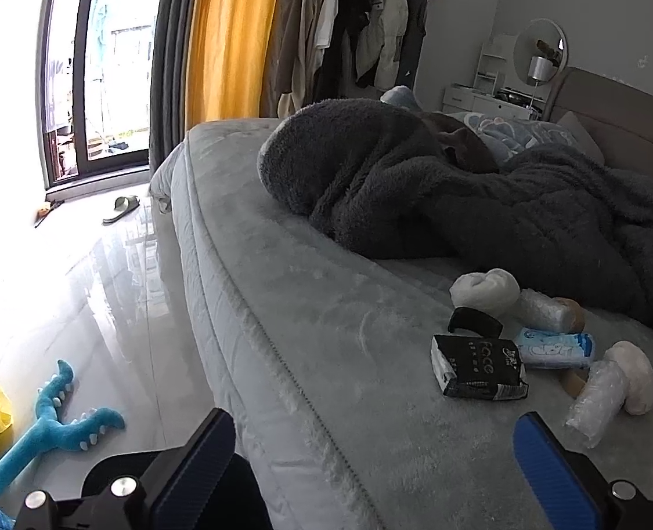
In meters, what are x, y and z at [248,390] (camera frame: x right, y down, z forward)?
(-0.070, 0.105, 0.289)

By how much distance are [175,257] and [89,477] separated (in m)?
1.002

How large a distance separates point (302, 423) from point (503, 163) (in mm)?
645

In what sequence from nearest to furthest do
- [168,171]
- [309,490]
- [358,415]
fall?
[309,490] → [358,415] → [168,171]

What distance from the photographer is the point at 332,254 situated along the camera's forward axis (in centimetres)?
40.5

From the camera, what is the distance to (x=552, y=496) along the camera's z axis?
0.066 meters

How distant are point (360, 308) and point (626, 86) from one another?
2.233 metres

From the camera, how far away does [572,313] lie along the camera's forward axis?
28.7cm

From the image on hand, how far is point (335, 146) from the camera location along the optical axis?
41.0cm

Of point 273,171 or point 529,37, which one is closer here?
point 273,171

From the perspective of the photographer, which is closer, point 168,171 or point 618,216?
point 618,216

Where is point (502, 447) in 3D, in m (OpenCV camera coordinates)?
(0.114, 0.118, 0.190)

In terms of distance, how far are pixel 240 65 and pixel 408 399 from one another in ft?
6.317

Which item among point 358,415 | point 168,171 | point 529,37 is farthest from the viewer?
point 529,37

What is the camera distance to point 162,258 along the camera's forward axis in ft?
3.926

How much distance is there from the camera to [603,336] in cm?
32.2

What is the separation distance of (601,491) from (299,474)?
198 millimetres

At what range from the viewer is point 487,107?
2.032 meters

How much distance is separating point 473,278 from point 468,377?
0.378 feet

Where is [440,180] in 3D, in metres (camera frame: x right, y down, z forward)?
(0.118, -0.092, 0.358)

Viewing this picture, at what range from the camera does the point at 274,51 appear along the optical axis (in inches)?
65.14

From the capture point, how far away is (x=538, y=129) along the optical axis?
4.490 ft

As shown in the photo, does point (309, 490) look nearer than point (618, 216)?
Yes
